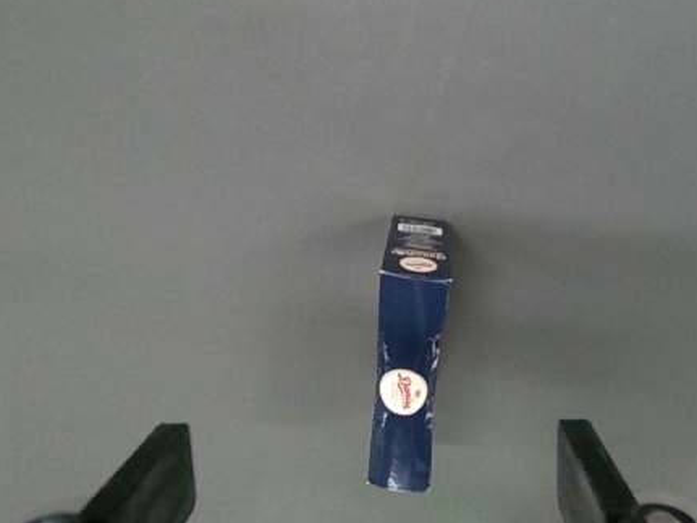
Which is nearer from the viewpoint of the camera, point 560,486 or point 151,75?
point 560,486

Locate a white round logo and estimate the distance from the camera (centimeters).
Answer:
[403, 392], 37.3 centimeters

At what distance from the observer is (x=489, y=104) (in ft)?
1.396

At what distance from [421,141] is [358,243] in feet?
0.299

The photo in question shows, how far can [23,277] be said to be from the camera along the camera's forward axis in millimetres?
526

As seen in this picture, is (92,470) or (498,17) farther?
(92,470)

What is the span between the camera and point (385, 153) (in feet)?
1.471

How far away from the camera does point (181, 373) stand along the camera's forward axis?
0.544 metres

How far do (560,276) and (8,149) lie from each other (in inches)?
16.66

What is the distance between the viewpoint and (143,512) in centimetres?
13.4

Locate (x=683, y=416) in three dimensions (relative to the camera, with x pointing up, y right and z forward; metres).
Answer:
(-0.130, 0.280, 0.505)

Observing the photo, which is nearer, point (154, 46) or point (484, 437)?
point (154, 46)

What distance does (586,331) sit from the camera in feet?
1.589

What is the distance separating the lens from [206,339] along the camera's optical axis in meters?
0.530

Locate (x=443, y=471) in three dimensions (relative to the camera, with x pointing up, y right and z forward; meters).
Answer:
(-0.182, 0.084, 0.551)

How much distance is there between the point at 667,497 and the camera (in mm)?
529

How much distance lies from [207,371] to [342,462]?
139 millimetres

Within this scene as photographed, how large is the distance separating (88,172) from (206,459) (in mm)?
263
